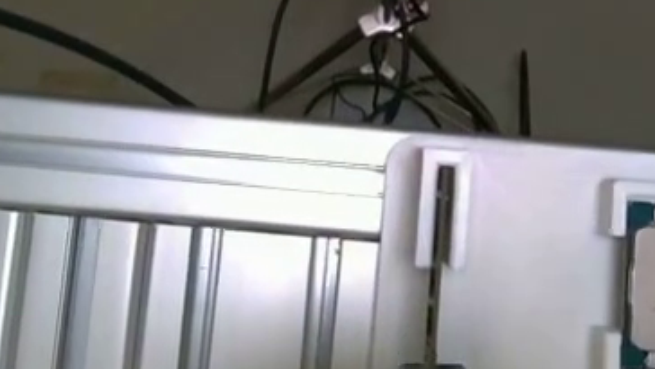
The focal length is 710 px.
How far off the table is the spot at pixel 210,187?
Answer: about 0.0 cm
